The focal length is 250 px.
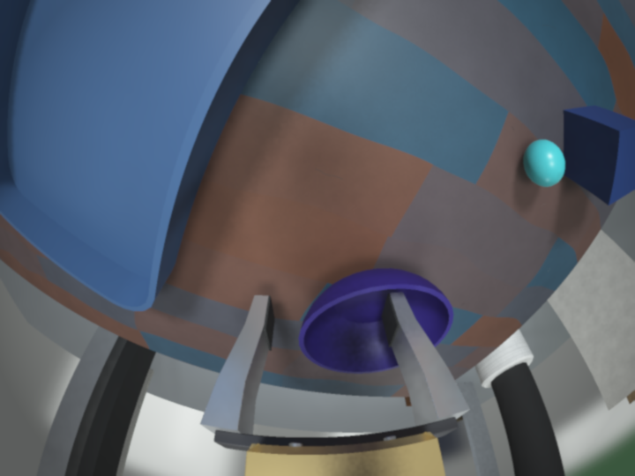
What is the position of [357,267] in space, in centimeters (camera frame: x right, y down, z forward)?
(2.5, 1.8, 15.4)

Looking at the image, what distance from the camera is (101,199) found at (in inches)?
4.71

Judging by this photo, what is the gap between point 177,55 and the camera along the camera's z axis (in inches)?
3.18

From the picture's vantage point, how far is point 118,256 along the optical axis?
0.478 ft

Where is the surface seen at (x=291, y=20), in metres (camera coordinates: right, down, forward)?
(-0.011, -0.093, 0.078)

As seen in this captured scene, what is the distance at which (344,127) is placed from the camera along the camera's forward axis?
0.107 m

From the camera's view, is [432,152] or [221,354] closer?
[432,152]

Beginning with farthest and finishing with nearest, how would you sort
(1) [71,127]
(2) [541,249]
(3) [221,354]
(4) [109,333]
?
(4) [109,333] > (3) [221,354] > (2) [541,249] > (1) [71,127]

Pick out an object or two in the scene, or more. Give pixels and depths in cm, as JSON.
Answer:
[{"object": "bowl", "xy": [360, 321], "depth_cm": 17.8}, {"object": "ball", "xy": [544, 163], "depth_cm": 8.9}]

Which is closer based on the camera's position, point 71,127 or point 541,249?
point 71,127

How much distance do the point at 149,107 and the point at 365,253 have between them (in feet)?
0.474

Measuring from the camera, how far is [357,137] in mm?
109

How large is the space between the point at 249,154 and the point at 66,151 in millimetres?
133

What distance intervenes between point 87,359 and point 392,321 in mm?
1407

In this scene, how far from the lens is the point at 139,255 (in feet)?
0.475

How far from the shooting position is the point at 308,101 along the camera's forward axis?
100 millimetres

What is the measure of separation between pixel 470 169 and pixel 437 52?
65 millimetres

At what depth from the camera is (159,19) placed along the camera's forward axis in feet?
0.224
